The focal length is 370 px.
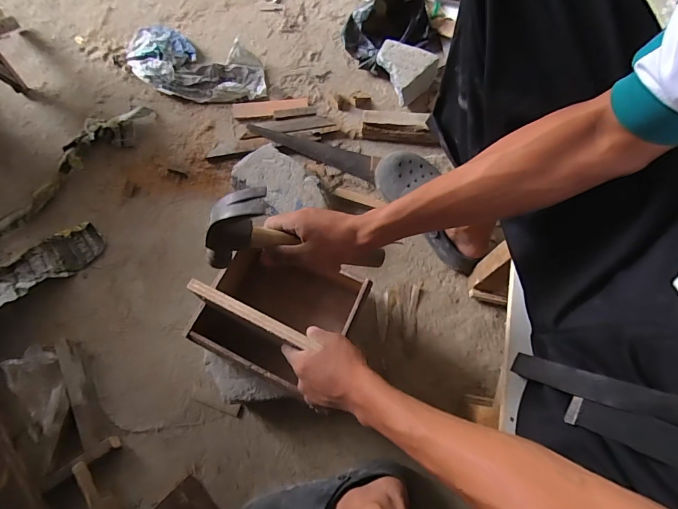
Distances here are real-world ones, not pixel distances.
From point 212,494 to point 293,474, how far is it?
0.456 feet

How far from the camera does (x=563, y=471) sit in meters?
0.278

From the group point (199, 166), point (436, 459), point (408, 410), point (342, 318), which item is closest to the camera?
point (436, 459)

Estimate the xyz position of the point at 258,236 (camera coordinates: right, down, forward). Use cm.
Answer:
(-9.1, -2.0, 42.2)

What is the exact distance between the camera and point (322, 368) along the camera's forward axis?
0.428 m

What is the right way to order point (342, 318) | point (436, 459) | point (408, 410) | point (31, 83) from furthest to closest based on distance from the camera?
point (31, 83), point (342, 318), point (408, 410), point (436, 459)

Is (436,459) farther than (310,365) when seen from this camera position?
No

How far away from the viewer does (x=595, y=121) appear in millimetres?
323

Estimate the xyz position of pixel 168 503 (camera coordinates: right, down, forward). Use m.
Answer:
(-0.271, 0.396, 0.595)

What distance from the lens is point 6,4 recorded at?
3.346 feet

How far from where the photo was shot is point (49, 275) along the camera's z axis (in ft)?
2.488

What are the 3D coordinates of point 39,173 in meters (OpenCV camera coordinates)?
(-0.669, -0.181, 0.833)

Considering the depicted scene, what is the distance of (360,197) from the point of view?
0.791 meters

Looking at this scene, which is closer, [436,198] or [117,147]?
[436,198]

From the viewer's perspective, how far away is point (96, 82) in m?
0.921

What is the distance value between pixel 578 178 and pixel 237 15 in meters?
0.987

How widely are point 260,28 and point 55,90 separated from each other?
53.3 cm

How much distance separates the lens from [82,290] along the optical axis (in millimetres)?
750

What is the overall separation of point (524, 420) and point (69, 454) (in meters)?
0.699

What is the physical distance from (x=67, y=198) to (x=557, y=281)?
939 mm

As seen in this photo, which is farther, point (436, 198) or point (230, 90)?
point (230, 90)

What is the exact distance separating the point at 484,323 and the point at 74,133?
100.7cm

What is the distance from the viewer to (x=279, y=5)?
99.9cm
